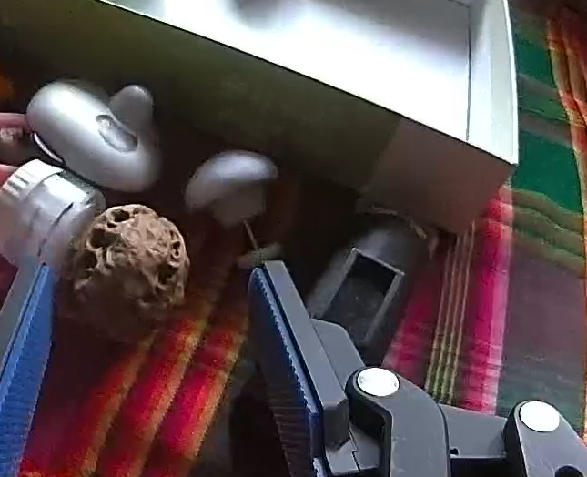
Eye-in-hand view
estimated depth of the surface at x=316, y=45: 8.3in.
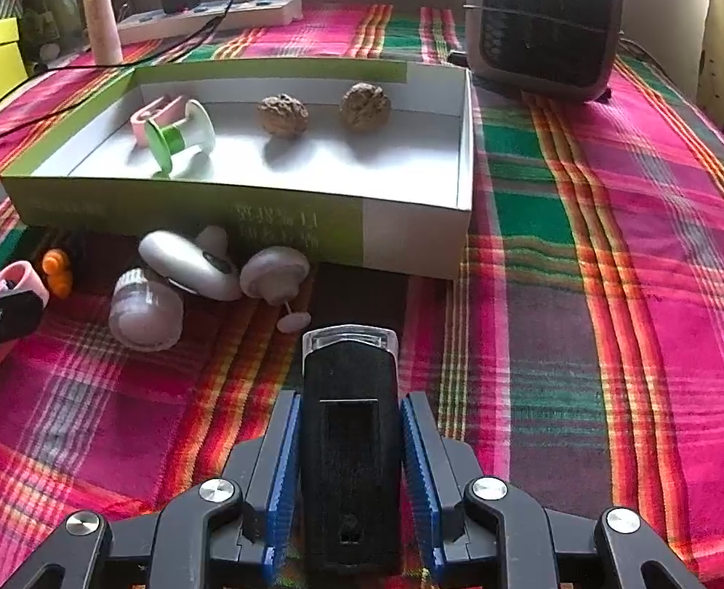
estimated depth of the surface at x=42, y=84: 15.2in.
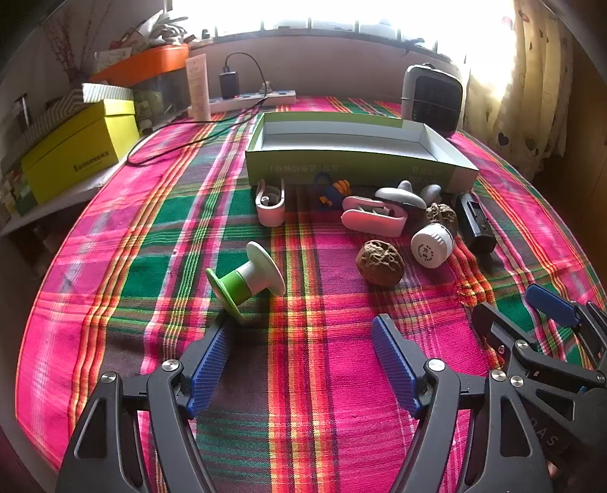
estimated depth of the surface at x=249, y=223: 7.0in.
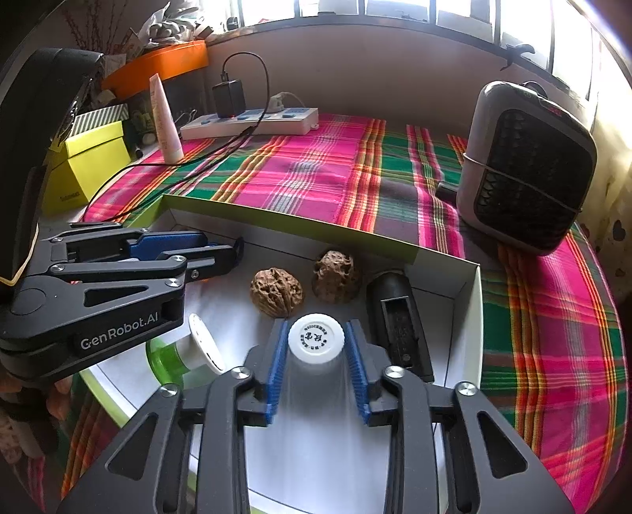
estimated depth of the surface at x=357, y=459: 3.4in.
